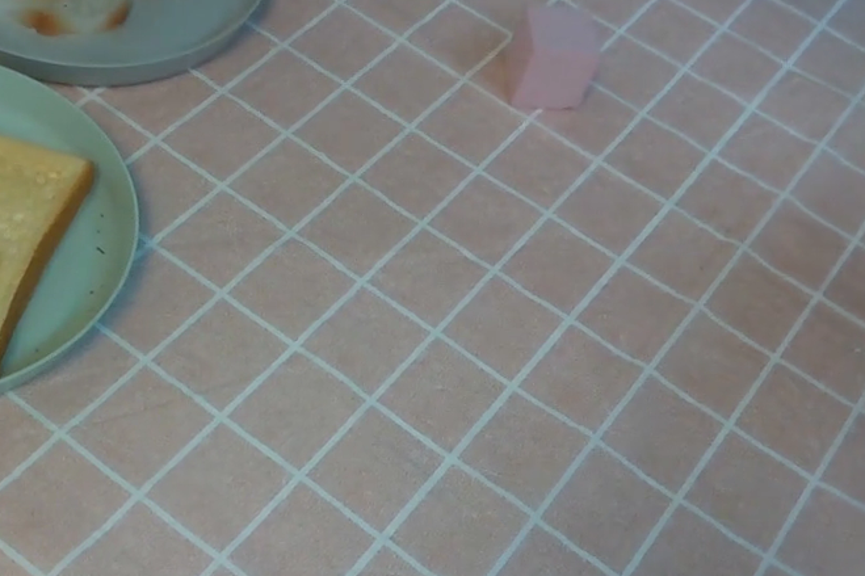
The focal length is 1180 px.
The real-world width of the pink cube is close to 0.05 meters.
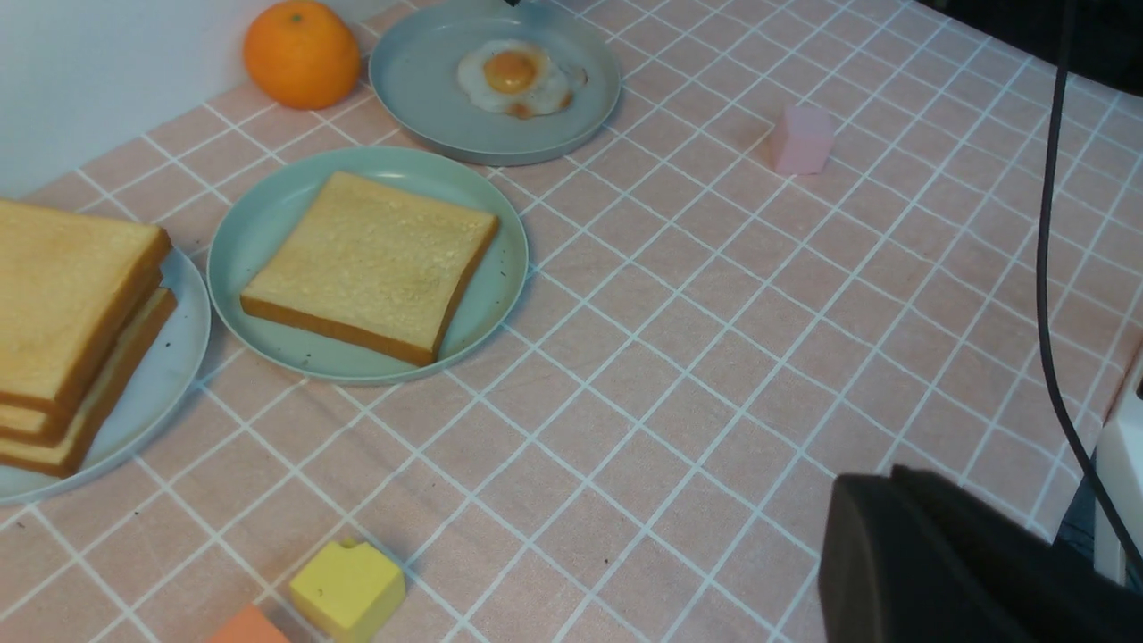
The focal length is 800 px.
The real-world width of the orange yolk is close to 0.04 meters.
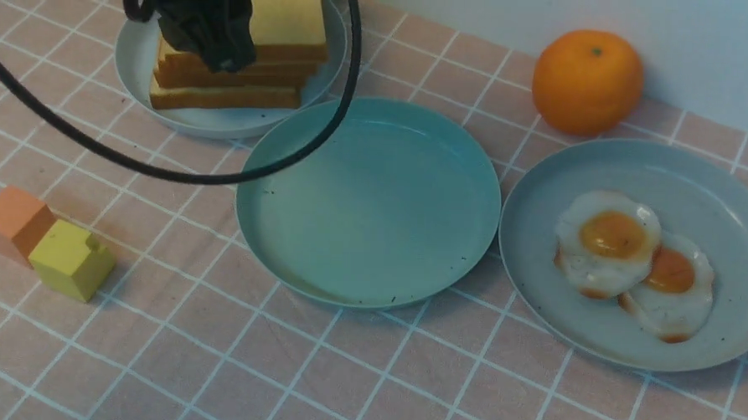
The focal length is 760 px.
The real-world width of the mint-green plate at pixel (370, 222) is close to 0.18 meters.
